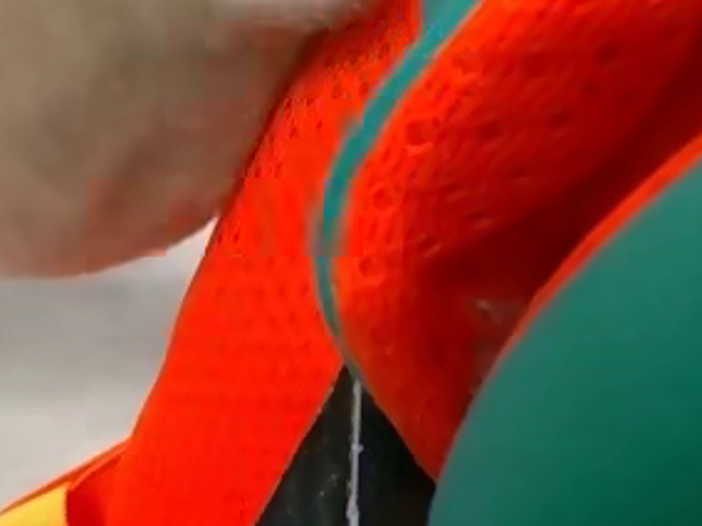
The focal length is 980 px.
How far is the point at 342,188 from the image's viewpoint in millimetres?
61

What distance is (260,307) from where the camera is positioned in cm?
10.7

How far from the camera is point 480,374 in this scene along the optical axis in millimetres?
65

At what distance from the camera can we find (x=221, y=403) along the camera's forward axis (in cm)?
11.4

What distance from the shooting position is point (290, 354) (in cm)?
10.8

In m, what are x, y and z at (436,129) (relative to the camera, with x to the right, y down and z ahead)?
(0.005, -0.008, 0.056)

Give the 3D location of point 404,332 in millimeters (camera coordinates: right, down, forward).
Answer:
(4, 4, 63)

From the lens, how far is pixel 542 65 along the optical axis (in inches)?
2.13

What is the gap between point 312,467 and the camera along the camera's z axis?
2.75 inches

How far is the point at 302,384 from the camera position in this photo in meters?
0.108

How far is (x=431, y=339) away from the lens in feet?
0.210

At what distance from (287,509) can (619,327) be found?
0.092 ft

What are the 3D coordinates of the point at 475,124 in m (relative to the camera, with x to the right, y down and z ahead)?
(0.007, -0.008, 0.056)
